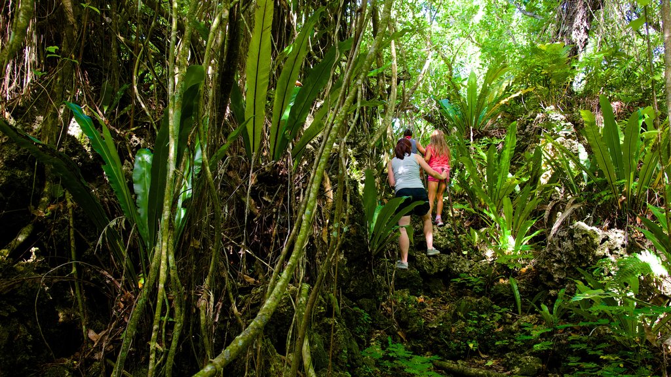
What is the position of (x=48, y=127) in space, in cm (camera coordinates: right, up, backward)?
(-124, 26, -173)

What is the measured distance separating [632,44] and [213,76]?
19.7 ft

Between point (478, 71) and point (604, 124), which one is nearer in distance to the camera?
point (604, 124)

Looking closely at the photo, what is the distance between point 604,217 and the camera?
3.33m

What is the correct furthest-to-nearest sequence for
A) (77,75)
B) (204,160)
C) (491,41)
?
(491,41), (77,75), (204,160)

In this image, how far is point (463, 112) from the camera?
562cm

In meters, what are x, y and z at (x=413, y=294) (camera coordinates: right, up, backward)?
(0.65, -0.88, -3.34)

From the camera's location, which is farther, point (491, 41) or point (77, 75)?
point (491, 41)

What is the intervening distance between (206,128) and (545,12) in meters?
7.11

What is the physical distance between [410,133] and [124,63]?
8.56 ft

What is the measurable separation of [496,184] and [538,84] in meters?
2.36

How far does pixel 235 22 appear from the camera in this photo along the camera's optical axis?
137cm

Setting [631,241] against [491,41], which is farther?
[491,41]

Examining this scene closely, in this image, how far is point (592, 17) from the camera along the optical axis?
18.7 ft

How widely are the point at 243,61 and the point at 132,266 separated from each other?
3.69ft

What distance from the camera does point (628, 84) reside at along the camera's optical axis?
5105 mm

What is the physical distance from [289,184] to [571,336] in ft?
6.06

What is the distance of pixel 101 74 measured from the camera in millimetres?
2172

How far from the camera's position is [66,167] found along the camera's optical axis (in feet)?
4.35

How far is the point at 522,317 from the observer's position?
114 inches

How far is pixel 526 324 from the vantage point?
2.72m

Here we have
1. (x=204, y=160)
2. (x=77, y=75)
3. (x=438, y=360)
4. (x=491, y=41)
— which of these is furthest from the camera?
(x=491, y=41)

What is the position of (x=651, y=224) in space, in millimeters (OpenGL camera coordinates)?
(1906, -216, -2428)
